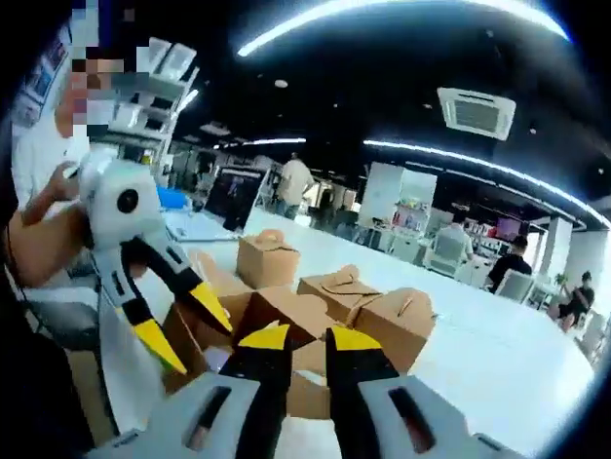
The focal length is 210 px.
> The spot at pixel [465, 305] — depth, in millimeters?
The camera is 479mm from the spot at pixel [465, 305].
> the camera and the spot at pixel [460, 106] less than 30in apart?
No
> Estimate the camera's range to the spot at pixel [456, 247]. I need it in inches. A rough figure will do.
Maybe 81in.
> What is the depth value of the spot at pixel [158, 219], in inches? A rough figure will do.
6in or so.
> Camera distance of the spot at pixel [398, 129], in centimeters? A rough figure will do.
It's 299cm away.
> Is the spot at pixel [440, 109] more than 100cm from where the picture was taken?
Yes
